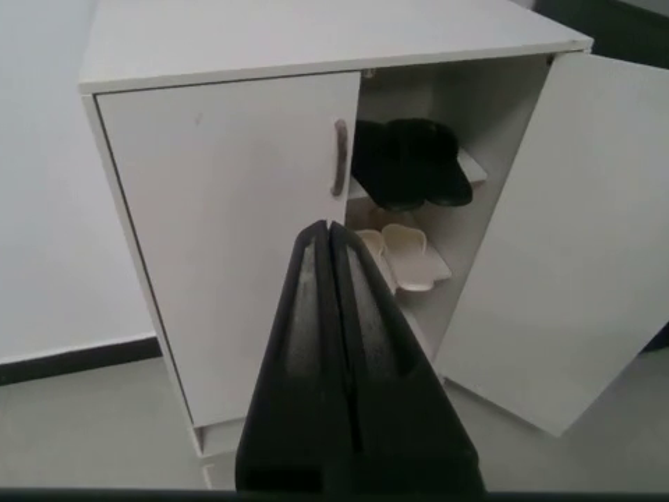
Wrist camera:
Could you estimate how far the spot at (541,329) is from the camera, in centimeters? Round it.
about 70 centimeters
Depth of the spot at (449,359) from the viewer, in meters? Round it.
about 0.83 meters
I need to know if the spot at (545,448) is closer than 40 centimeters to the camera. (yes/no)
no
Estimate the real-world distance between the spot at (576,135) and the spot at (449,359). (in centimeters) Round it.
about 44 centimeters
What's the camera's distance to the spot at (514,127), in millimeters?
about 579 millimeters
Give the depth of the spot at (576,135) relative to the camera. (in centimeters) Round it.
about 53 centimeters
